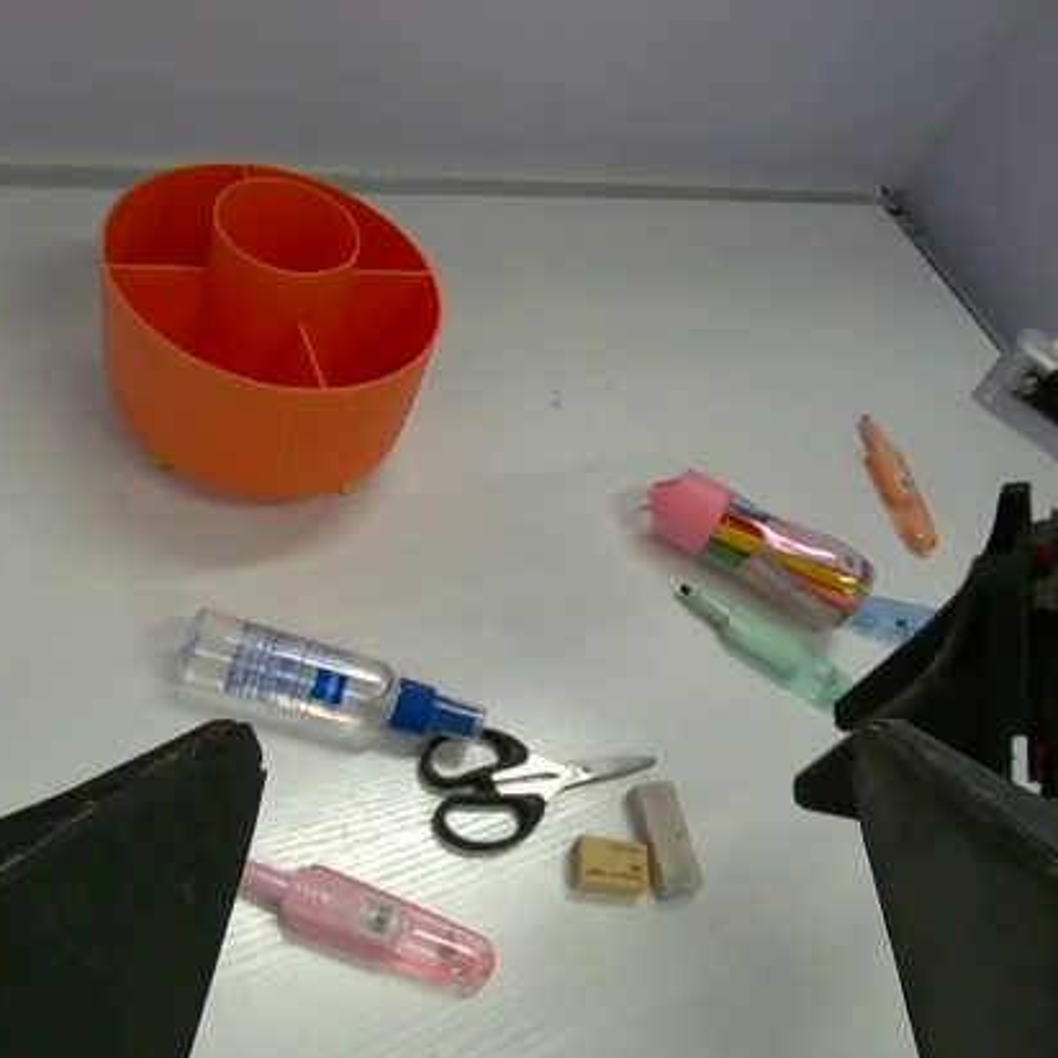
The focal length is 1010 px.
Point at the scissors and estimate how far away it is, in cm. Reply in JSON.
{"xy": [520, 781], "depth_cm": 45.8}
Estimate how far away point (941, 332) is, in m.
0.82
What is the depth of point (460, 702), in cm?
44.8
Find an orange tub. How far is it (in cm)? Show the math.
Position in the image: (268, 306)
Edges: (100, 278), (417, 384)
Apparent size = √((417 - 100)² + (384 - 278)²) = 334 px
Physical size ≈ 13.3 cm
Distance = focal length · physical size / apparent size = 1010 · 13.3 / 334 = 40.2 cm
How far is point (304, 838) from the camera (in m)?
0.41
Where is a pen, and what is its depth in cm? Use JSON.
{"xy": [889, 473], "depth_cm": 67.5}
